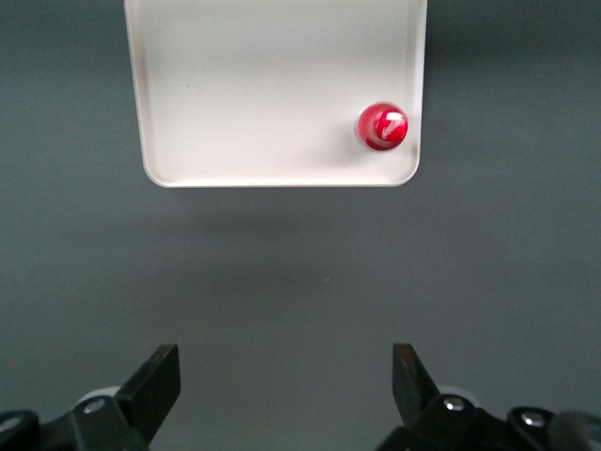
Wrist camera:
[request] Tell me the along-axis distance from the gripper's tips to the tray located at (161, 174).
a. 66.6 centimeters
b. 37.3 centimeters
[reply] b
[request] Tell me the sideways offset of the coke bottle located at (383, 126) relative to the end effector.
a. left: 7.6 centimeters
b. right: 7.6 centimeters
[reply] b
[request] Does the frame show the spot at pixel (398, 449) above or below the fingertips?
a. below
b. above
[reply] a
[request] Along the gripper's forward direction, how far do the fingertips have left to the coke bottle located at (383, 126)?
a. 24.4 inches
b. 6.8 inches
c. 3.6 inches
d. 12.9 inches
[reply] b
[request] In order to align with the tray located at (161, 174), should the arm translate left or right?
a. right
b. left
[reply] b
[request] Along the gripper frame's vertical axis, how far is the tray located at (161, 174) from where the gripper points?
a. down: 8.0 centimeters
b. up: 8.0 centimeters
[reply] b
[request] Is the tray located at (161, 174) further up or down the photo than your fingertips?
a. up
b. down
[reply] a
